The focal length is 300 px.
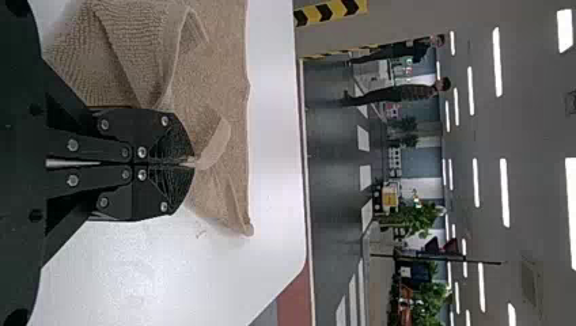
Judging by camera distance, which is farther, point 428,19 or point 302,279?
point 302,279

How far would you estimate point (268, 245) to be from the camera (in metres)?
0.45

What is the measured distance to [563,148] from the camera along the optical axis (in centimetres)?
336.5

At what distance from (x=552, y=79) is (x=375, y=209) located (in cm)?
561.8

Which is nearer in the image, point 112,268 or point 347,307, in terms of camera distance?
point 112,268

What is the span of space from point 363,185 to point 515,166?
114.33 inches

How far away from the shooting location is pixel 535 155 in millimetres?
4065

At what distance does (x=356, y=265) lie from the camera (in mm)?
5560

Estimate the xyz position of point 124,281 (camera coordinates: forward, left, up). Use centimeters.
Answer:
(22.5, 13.0, -9.3)

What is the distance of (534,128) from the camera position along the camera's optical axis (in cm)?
405.6

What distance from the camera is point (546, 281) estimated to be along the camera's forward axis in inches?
154.72

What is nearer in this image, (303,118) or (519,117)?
(303,118)

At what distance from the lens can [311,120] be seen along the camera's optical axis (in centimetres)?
348.6

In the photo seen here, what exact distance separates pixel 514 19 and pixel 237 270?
2990 millimetres

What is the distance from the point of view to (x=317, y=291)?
335.9 cm

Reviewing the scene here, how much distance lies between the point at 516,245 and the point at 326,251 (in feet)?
11.56

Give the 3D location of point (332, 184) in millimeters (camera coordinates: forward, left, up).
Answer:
(4222, -566, -319)

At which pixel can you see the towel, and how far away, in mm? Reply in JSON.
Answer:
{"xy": [213, 87], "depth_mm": 343}
